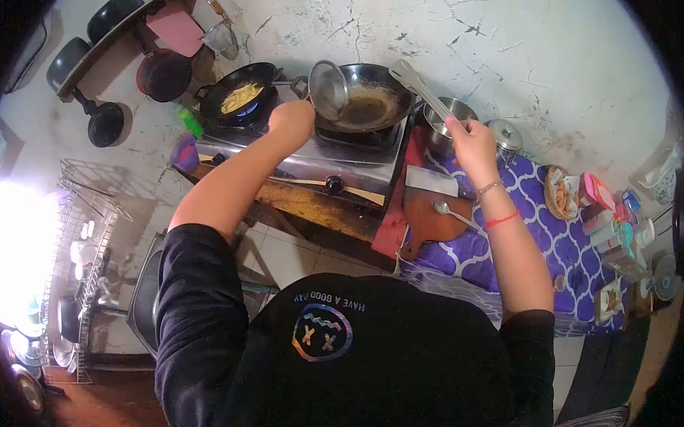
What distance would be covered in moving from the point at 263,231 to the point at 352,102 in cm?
123.6

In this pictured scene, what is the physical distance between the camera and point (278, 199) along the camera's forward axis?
2.282ft

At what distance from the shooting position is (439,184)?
2.029ft

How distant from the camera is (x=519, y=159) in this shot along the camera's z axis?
64.5 centimetres

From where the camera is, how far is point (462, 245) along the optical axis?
1.863 ft

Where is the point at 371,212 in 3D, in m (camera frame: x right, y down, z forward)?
(0.081, -0.003, 0.635)

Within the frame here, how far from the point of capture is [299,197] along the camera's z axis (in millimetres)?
688

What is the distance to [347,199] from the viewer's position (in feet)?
2.169

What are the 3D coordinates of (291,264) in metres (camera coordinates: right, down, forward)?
(-0.330, 0.332, 1.463)

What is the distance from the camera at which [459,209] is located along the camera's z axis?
58.4 centimetres

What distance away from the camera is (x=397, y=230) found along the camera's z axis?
1.983ft

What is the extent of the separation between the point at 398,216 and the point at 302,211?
27.3 centimetres

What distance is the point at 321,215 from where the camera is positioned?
65.9cm

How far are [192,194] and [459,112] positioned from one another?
698mm

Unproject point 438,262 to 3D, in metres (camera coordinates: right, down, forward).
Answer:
(0.255, 0.128, 0.563)
